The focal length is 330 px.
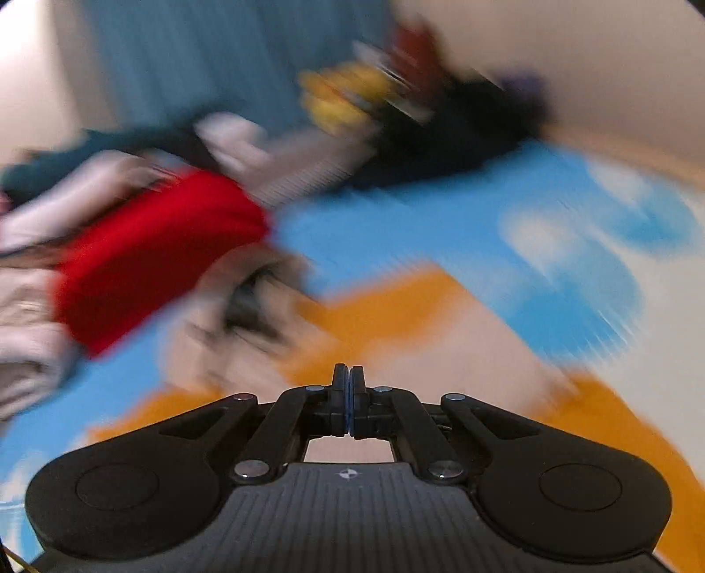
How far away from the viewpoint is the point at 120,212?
2.067 ft

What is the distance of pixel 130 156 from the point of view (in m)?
0.655

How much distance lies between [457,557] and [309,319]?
41.6 cm

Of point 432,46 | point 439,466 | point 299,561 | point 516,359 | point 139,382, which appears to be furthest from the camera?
point 432,46

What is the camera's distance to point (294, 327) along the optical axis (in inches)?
16.84

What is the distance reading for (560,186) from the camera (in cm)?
54.6

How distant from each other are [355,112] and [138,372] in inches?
43.64

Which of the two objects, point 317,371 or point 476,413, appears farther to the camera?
point 317,371

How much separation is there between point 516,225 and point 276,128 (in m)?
1.534

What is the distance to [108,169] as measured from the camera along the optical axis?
0.567m

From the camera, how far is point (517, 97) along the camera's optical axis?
651 mm

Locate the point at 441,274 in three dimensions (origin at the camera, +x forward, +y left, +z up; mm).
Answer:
(433, -125, 30)

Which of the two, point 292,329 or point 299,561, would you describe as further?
point 292,329

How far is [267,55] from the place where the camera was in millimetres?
1401

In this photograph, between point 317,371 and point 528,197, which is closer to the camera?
point 317,371

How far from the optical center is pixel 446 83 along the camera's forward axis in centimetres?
72.7

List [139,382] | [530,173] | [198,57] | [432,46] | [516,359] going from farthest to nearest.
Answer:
[198,57] → [432,46] → [530,173] → [139,382] → [516,359]

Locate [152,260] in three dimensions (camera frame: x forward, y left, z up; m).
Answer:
(0.599, 0.415, 0.078)

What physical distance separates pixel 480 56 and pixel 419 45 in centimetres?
28.1

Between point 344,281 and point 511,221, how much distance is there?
0.309m

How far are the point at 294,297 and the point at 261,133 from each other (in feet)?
4.969

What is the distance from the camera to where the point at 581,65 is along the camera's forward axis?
2.352 feet

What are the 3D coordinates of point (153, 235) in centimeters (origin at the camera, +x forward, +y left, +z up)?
(57.2, 39.8, 12.5)
